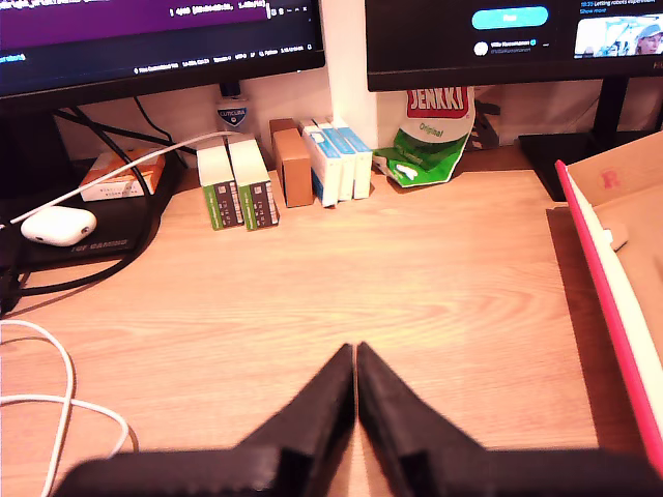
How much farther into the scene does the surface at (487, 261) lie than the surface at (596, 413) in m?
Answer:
roughly 0.134 metres
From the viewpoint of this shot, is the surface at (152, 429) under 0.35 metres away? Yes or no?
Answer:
yes
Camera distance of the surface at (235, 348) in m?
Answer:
roughly 0.327 metres
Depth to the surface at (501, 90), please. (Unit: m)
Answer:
roughly 0.585 metres
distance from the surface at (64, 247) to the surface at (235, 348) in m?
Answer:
roughly 0.232 metres
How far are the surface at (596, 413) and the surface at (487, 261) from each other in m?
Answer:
roughly 0.159 metres
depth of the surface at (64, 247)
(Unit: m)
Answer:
roughly 0.443 metres
